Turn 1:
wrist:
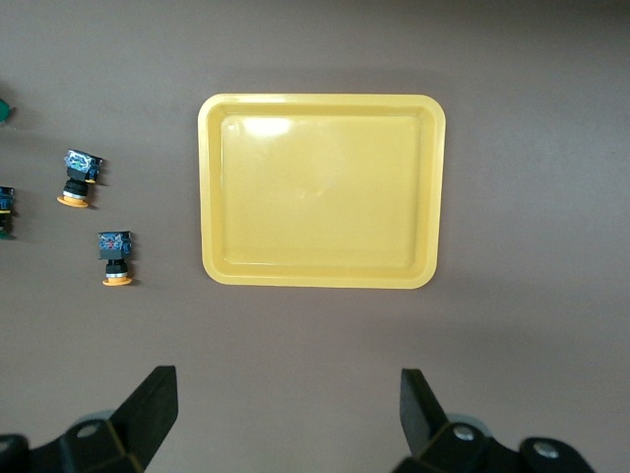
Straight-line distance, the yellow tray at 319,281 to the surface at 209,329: 19.5 centimetres.
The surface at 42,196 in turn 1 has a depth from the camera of 57.4 centimetres.
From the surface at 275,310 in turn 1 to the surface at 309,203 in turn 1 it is 17.2 centimetres.
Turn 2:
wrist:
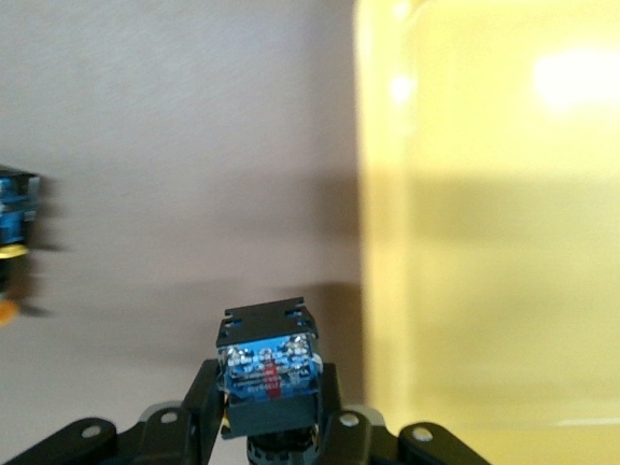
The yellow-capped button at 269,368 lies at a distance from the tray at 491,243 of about 12.8 centimetres.
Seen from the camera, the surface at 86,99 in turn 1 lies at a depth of 54.8 centimetres.
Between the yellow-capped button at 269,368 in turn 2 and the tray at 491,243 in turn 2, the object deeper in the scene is the tray.
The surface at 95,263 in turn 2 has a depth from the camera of 21.2 centimetres.
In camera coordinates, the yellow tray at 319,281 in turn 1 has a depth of 54.8 centimetres.
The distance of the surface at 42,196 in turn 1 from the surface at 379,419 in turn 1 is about 62.5 centimetres.
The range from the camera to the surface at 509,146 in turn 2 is 19.4 centimetres.
